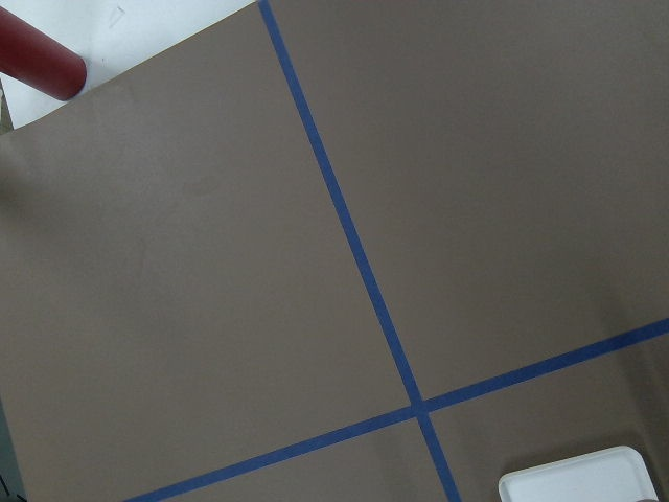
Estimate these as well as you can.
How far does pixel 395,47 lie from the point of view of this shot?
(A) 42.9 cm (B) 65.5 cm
A

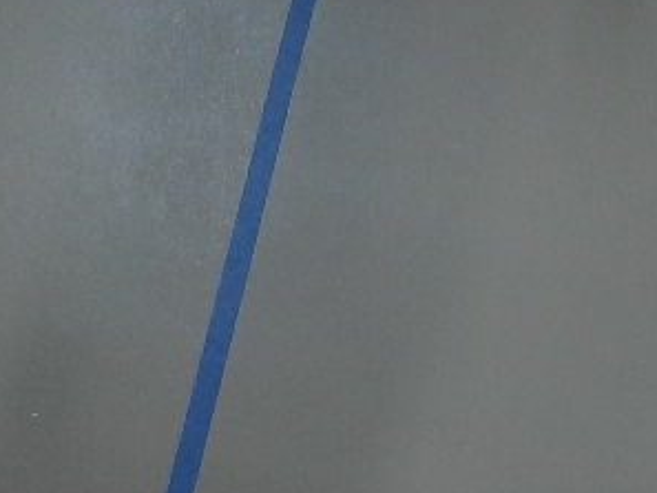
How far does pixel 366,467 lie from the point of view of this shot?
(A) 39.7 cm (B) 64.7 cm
A

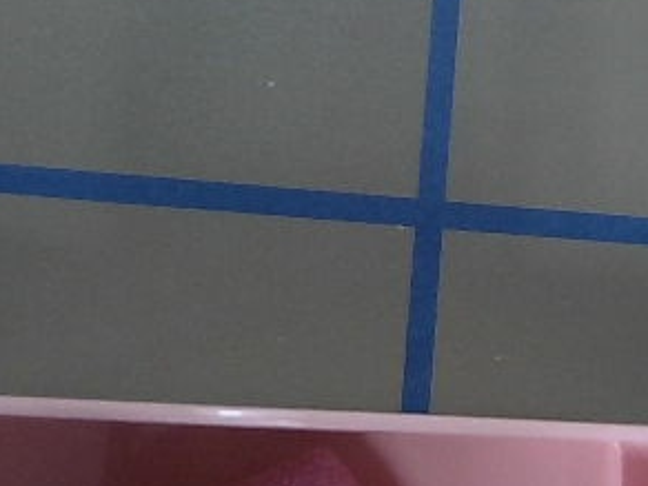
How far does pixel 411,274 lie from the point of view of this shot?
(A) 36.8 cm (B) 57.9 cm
A

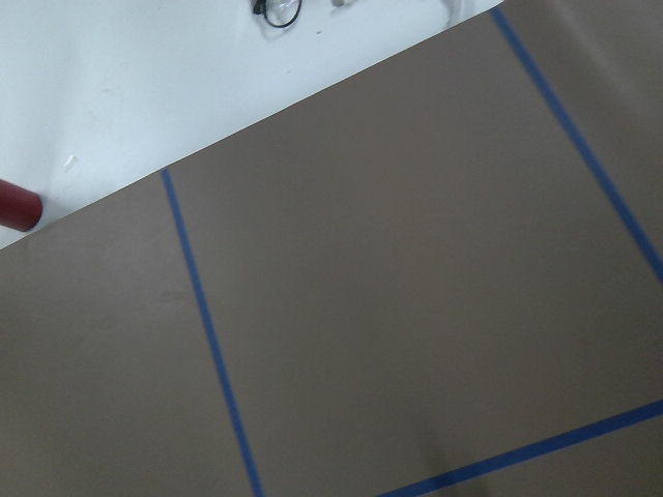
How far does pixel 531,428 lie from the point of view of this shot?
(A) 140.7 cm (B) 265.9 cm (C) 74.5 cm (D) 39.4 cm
D

